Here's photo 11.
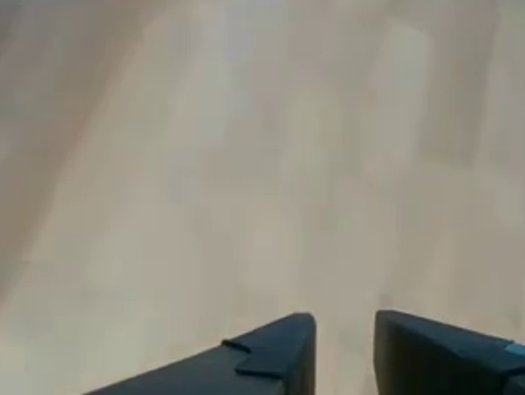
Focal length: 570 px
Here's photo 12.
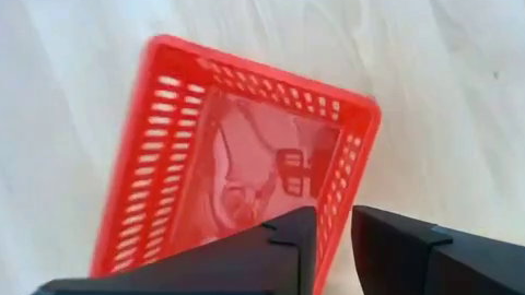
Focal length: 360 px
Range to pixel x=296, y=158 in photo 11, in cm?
43.0
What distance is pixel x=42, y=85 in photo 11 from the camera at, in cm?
45.2
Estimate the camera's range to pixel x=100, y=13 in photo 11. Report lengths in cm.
49.3
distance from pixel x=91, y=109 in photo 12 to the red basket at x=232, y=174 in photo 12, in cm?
10.6
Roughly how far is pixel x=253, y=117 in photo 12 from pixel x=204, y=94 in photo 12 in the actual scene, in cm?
3.3
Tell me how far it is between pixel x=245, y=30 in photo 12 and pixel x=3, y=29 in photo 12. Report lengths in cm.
16.9
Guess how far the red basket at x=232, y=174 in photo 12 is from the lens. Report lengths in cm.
22.5
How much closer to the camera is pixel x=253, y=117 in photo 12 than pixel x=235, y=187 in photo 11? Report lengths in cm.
19.5
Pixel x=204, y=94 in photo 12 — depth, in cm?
22.6
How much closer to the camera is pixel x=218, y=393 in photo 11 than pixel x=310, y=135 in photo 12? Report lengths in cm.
15.4
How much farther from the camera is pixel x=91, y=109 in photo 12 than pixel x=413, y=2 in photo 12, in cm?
4.9
